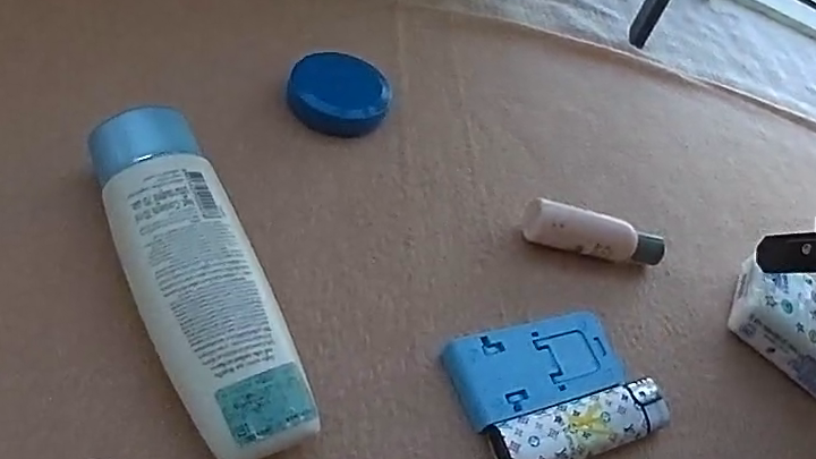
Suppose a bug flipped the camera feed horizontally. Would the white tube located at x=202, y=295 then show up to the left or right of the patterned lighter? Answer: right
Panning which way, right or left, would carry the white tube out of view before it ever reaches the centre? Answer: right
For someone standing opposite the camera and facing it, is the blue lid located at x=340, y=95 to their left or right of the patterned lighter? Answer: right
